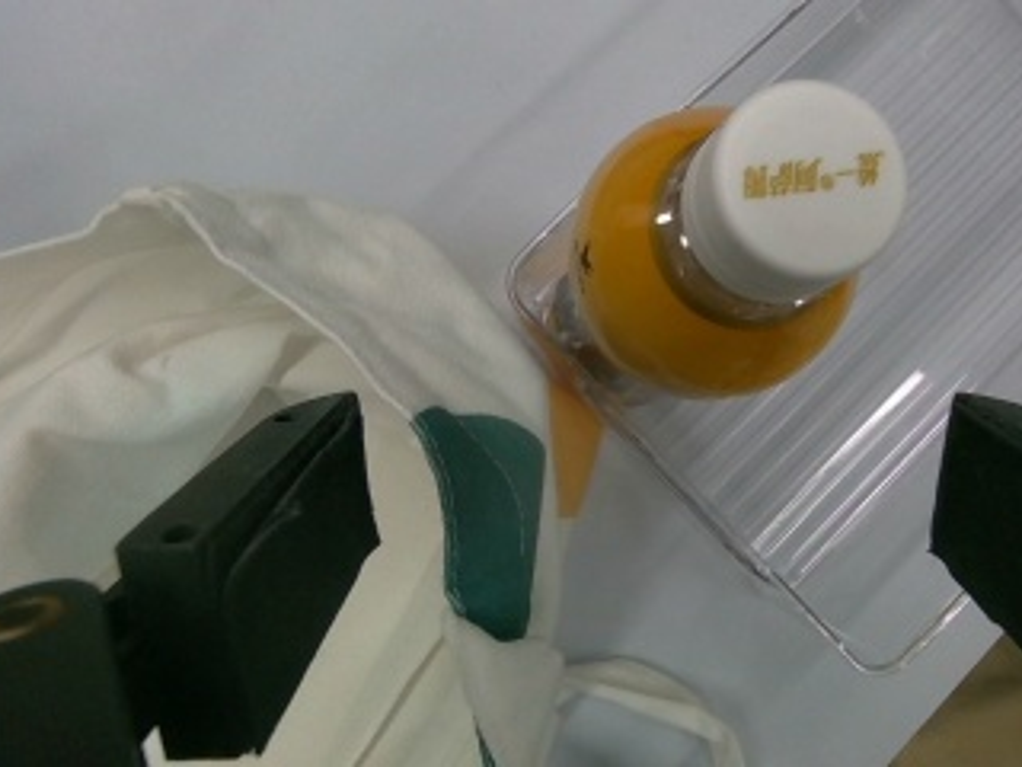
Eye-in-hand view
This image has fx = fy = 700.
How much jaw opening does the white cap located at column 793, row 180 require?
32 mm

